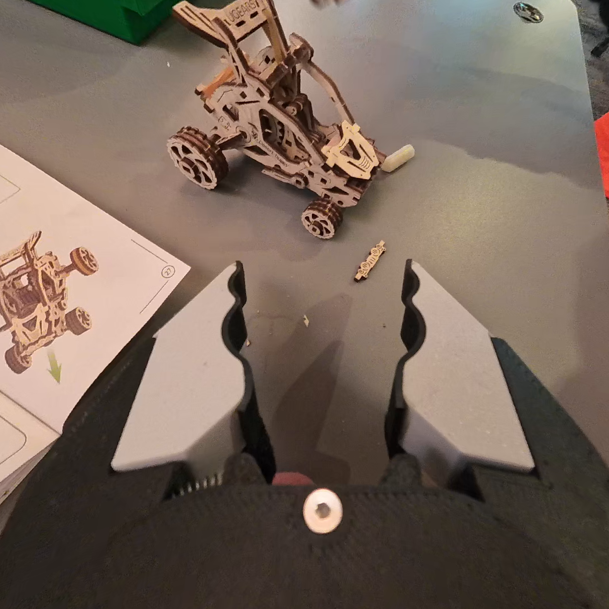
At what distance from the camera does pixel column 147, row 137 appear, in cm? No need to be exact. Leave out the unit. 20
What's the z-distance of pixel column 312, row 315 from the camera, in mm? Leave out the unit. 171
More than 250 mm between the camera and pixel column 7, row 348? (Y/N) N
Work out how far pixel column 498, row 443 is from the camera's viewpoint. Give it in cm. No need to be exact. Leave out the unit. 6
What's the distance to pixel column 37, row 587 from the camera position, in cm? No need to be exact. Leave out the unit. 5
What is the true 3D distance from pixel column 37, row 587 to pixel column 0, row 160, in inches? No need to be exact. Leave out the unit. 8
